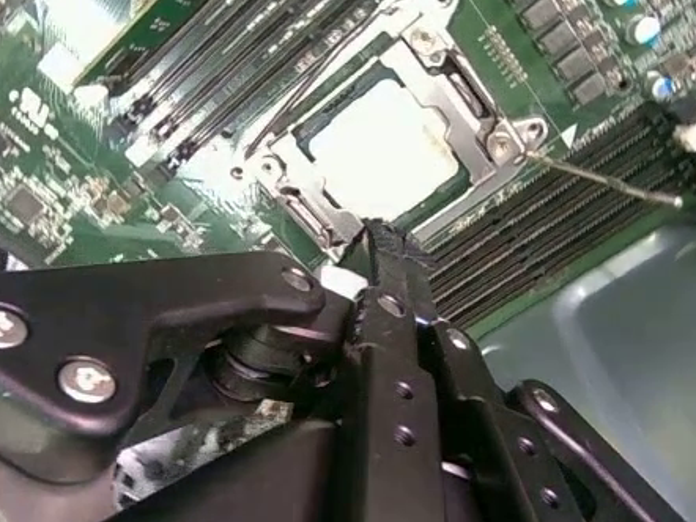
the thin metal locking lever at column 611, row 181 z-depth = 23.2 cm
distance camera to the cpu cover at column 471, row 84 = 21.8 cm
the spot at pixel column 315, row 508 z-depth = 7.2 cm
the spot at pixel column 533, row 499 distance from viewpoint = 8.0 cm
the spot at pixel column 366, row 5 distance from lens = 20.8 cm
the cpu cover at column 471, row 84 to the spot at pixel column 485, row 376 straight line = 13.0 cm
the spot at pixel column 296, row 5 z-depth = 20.7 cm
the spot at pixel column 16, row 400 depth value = 6.2 cm
